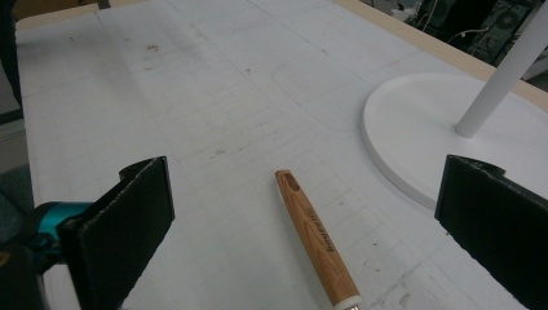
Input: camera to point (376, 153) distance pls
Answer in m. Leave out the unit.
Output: 0.266
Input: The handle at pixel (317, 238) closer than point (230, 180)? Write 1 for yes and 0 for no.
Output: 1
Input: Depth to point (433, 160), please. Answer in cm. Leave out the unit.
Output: 25.4
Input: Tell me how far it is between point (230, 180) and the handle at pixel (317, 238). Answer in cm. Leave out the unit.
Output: 9.7
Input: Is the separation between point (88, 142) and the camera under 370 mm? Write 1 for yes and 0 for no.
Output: 1
